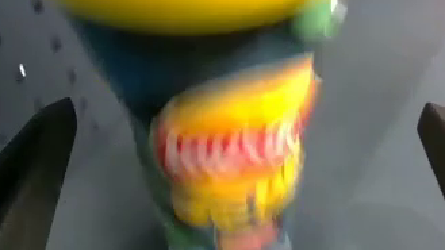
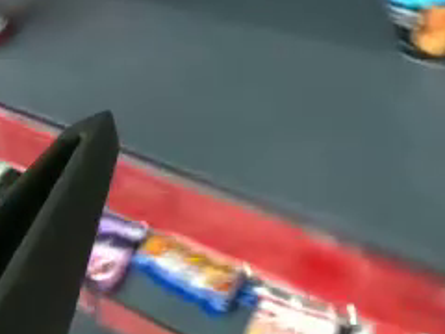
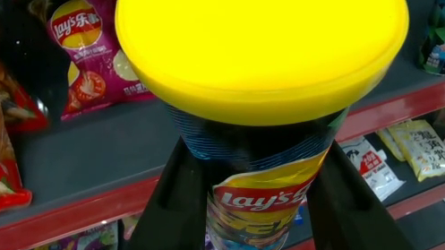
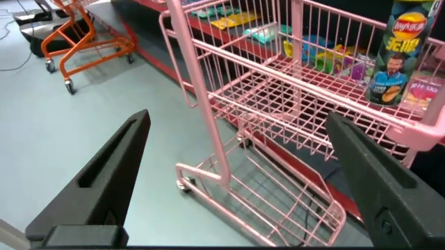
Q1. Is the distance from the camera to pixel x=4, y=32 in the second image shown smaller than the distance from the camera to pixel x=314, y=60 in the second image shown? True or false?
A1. false

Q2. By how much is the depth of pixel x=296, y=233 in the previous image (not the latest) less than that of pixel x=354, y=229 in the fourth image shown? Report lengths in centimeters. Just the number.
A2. 14.7

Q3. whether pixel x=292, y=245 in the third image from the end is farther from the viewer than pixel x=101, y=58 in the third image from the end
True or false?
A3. false

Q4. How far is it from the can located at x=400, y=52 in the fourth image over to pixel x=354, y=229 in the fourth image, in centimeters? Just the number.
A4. 70.7

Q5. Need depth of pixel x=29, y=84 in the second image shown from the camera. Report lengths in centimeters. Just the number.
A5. 48.7

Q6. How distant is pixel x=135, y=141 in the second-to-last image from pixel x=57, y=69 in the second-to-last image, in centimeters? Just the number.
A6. 26.8

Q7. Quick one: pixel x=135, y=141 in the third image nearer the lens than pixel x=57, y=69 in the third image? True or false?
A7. true

